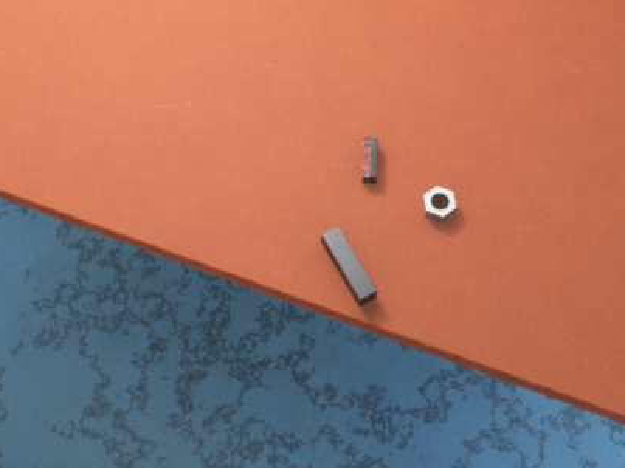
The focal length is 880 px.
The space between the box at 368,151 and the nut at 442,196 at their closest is 7 cm.
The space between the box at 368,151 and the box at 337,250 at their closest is 8 cm.
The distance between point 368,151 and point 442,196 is 12 cm.
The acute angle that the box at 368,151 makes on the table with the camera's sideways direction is 87 degrees.
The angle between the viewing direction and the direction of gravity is 23 degrees.
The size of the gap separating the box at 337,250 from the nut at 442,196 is 11 cm.
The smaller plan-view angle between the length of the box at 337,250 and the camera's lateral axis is 62 degrees.
